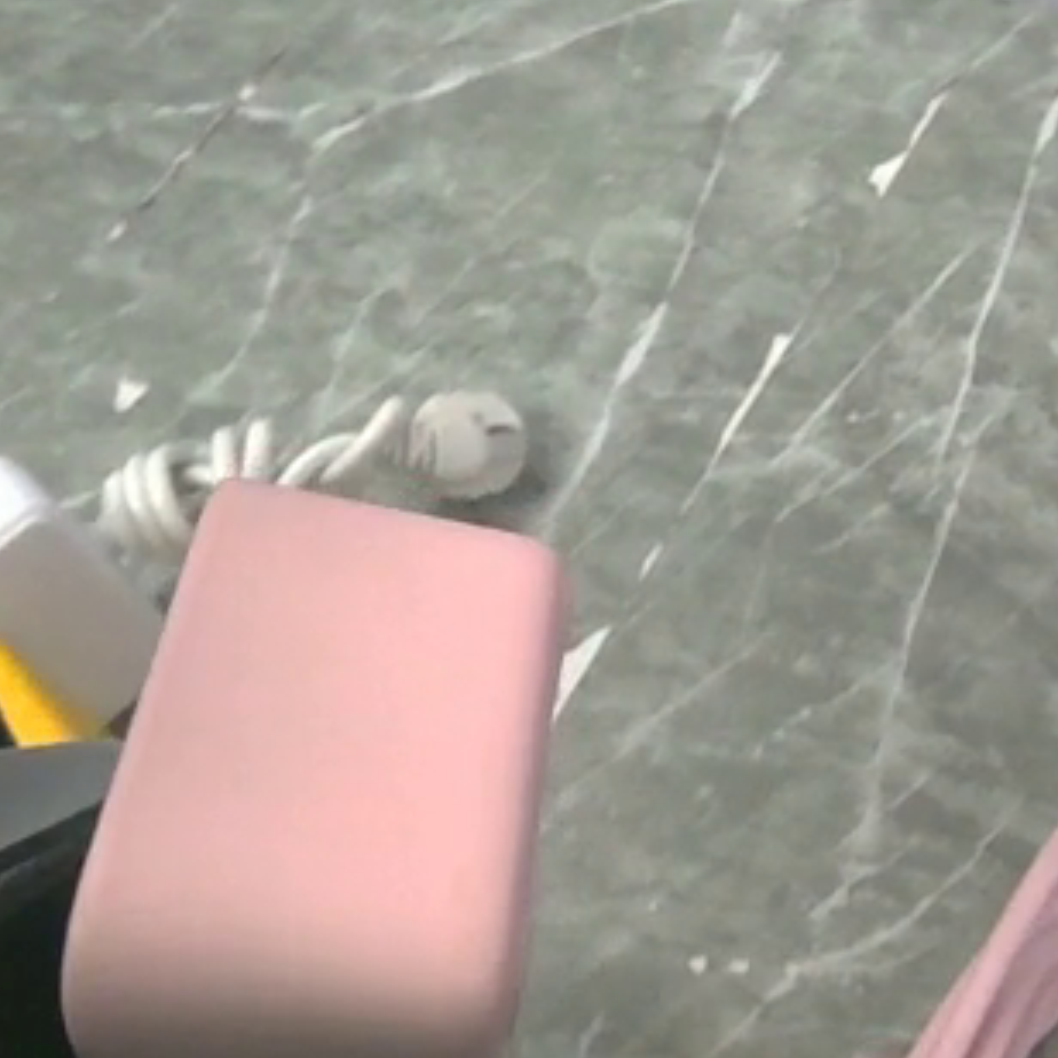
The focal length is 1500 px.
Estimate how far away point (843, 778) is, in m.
0.399
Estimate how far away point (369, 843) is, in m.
0.095
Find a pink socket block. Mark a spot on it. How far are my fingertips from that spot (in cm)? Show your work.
Where the fingertips would meet: at (670, 812), depth ≈ 14.9 cm
Pink socket block: at (300, 908), depth ≈ 9.2 cm
Forward = object depth − fingertip depth = 9.2 − 14.9 = -5.7 cm
Right of the fingertips ≈ -2.1 cm
Down from the fingertips ≈ -0.1 cm
Total distance = √(forward² + right² + down²) = √((-5.7)² + (-2.1)² + (-0.1)²) = 6.1 cm
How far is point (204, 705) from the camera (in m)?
0.101
